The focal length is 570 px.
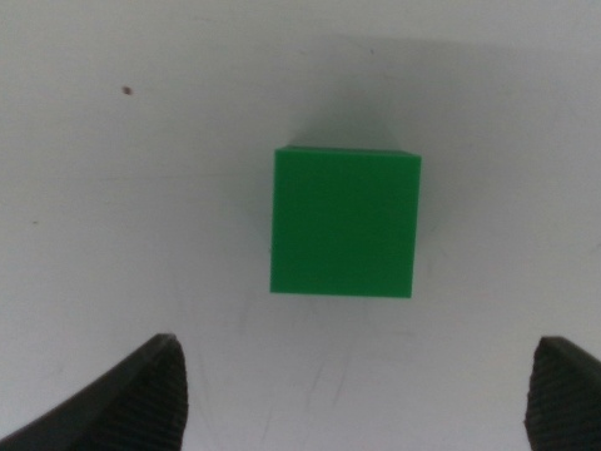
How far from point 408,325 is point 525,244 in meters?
0.062

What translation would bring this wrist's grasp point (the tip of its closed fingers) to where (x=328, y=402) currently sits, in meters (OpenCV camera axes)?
(0.000, 0.049, 0.139)

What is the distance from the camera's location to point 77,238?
0.814ft

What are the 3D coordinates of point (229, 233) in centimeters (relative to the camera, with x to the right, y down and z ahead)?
(-3.0, 0.4, 24.6)

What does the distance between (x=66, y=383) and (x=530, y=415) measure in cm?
20.8

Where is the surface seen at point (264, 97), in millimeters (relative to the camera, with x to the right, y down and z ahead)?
(-15, -53, 236)

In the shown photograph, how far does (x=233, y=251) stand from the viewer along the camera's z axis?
0.810ft

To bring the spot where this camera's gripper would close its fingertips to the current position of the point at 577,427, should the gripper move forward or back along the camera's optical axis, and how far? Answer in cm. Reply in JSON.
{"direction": "back", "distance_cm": 2.2}

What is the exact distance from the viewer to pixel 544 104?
0.234 metres

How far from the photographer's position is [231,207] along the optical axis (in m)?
0.244

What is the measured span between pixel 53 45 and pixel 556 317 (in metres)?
0.242

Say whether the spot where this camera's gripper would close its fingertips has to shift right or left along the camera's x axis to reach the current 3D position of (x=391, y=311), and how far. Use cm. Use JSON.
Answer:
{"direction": "right", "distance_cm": 2.8}

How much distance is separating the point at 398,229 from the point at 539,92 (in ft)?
0.315

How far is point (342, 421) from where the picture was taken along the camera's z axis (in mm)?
258

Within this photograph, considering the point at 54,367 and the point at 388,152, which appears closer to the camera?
the point at 388,152

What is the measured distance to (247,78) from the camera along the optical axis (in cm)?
23.5

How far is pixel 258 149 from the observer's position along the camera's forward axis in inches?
9.42

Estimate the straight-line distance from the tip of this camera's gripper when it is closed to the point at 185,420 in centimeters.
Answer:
3.7

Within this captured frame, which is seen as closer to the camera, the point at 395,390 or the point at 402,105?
the point at 402,105

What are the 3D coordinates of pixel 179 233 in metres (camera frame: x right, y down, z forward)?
(-0.052, 0.003, 0.246)

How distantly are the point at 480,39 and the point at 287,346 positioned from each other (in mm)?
154

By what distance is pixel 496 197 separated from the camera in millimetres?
240

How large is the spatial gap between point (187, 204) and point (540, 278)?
157 mm

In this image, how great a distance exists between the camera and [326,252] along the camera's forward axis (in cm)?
19.4
